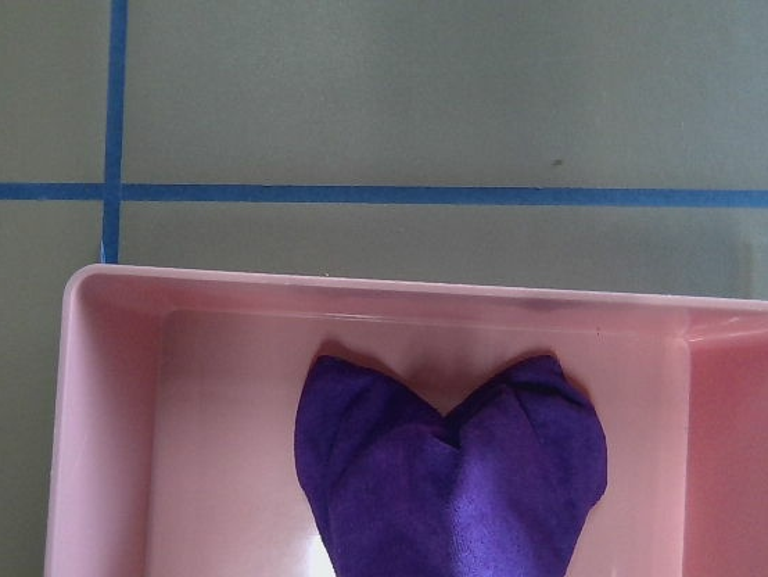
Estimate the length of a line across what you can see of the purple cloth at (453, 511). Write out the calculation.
Actual size ≈ 14.6 cm
Opposite edges: (312, 511), (588, 511)
Size in pixels = 588 − 312 = 276 px
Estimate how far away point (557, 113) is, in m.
0.377
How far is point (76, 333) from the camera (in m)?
0.276
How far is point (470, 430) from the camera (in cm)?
31.4
